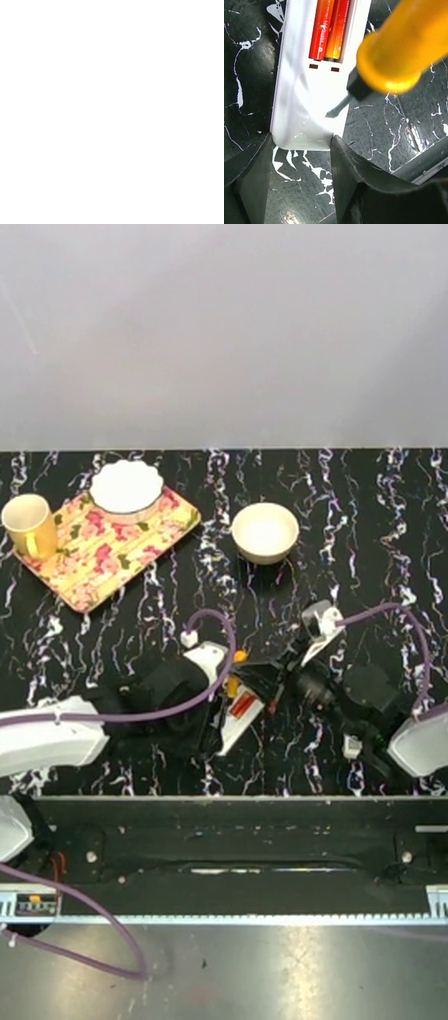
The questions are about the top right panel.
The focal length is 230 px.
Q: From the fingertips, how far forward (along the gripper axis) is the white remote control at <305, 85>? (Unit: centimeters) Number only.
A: 1.8
